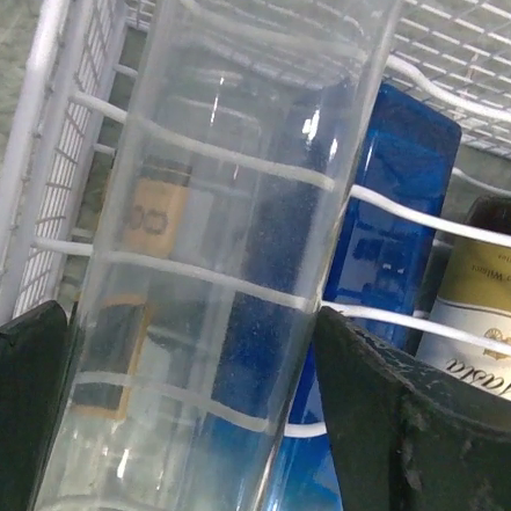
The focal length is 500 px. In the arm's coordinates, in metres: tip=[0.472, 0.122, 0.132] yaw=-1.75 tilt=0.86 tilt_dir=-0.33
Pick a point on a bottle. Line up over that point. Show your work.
Bottle: at (410, 146)
Spot straight below the gripper: (188, 313)
Offset right in the image ≈ 0.101 m
Offset up in the image ≈ 0.062 m
Image right, in the arm's axes = (cos(yaw), sin(yaw)) = (cos(-1.75), sin(-1.75)) = (-0.178, -0.984)
Image up, in the arm's axes = (-sin(yaw), cos(yaw)) = (0.984, -0.178)
Move = offset right · image right + offset up · image up = 0.101 · (-0.178, -0.984) + 0.062 · (0.984, -0.178) = (0.043, -0.110) m
Target = tip + move = (0.472, 0.122) + (0.043, -0.110) = (0.515, 0.012) m
Length of the move = √(0.043² + (-0.110)²) = 0.118 m
Already lined up (within 0.02 m)? 0.118 ≥ 0.02, so no
